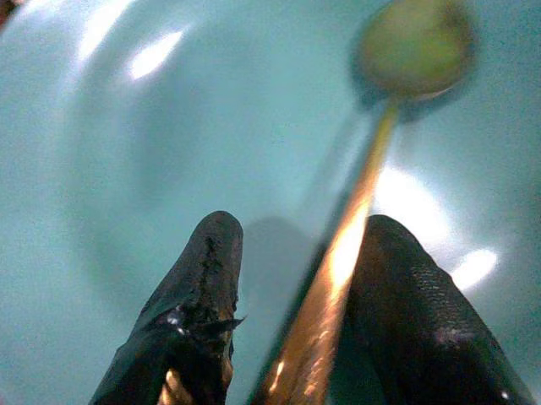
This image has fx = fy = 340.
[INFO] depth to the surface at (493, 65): 10 centimeters
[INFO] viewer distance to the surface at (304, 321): 8 centimeters
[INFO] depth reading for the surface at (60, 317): 10 centimeters
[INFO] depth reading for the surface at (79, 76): 13 centimeters
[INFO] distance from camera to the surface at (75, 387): 10 centimeters
